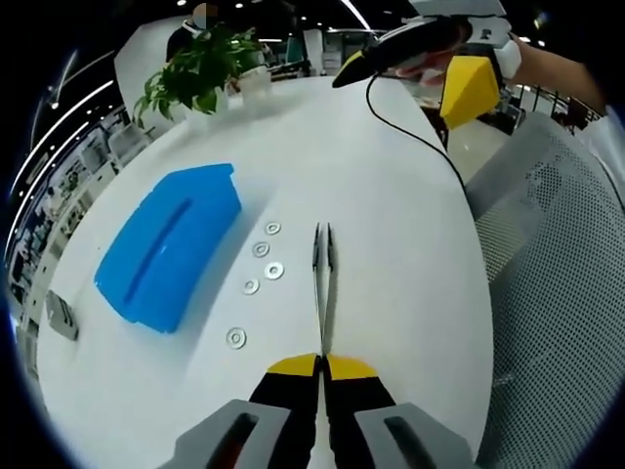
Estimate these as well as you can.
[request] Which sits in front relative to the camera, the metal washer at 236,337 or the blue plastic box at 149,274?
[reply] The metal washer
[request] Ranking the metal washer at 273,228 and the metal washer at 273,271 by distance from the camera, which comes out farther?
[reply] The metal washer at 273,228
